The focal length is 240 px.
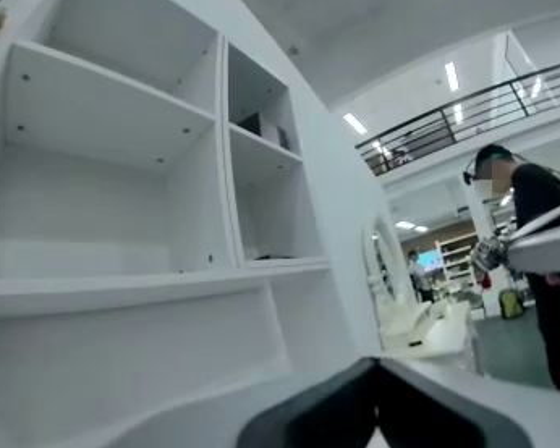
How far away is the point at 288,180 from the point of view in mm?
765

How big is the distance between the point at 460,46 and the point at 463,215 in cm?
324.4

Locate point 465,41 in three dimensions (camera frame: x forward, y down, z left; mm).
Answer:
(2800, -3230, -2786)

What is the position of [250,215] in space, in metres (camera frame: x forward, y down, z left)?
(0.850, -0.027, 0.100)

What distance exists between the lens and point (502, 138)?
8.236 ft

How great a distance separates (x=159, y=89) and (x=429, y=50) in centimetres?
440.6

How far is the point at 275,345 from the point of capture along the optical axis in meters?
0.729

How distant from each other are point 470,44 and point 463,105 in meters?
1.191

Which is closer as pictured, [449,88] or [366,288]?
[366,288]

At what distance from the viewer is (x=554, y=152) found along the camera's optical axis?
232.3 cm

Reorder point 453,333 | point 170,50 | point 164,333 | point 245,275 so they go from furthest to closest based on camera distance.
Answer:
point 453,333 → point 170,50 → point 164,333 → point 245,275

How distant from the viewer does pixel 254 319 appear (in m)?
0.719

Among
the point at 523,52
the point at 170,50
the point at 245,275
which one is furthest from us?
the point at 523,52

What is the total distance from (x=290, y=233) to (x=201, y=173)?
314 mm

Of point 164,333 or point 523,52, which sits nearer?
point 164,333

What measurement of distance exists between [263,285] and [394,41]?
14.703ft

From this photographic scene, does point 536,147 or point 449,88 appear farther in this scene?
point 449,88

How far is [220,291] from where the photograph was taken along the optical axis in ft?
2.091

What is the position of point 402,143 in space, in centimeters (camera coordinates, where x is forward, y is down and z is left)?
(395.7, -153.1, -212.4)

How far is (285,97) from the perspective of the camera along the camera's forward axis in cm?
82.8

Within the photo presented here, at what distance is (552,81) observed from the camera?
6.960 ft

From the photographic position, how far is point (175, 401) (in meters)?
0.474

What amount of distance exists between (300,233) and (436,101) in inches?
189.32
